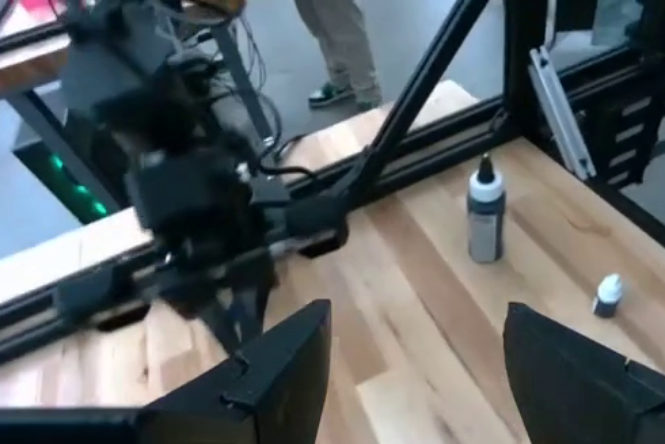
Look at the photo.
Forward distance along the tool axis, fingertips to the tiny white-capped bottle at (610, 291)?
22.9 cm
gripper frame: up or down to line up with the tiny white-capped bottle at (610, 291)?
down
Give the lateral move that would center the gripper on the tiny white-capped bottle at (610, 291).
right by 17.2 cm
